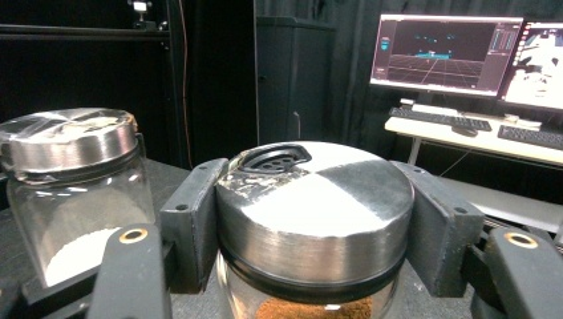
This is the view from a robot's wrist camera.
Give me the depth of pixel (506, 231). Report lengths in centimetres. ~6.4 centimetres.
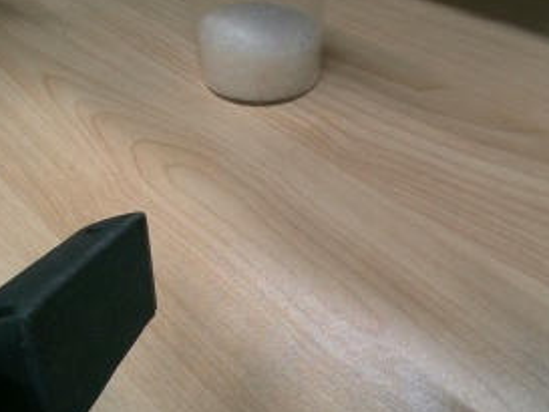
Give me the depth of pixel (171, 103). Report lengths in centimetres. ~27.4 centimetres.
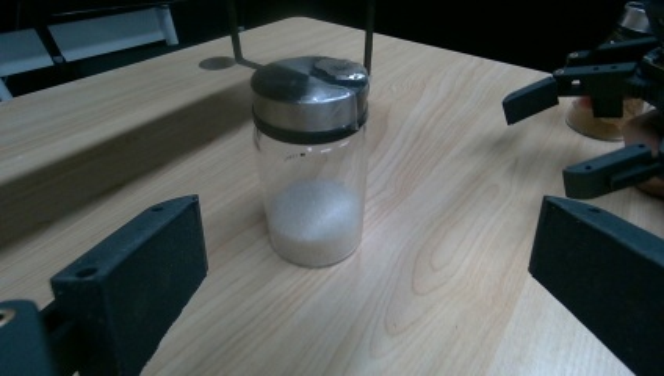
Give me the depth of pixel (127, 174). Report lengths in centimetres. ~29.8 centimetres.
